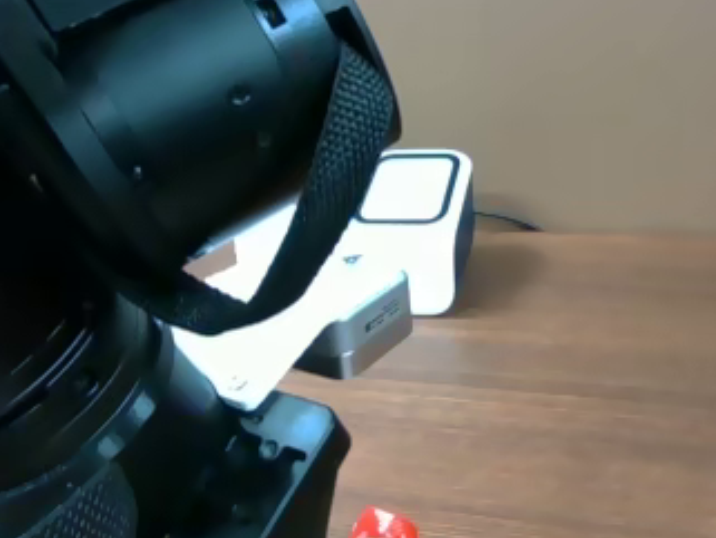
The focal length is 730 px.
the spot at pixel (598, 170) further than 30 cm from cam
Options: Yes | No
Yes
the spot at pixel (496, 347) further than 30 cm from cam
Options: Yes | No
Yes
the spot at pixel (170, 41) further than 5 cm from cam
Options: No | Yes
Yes
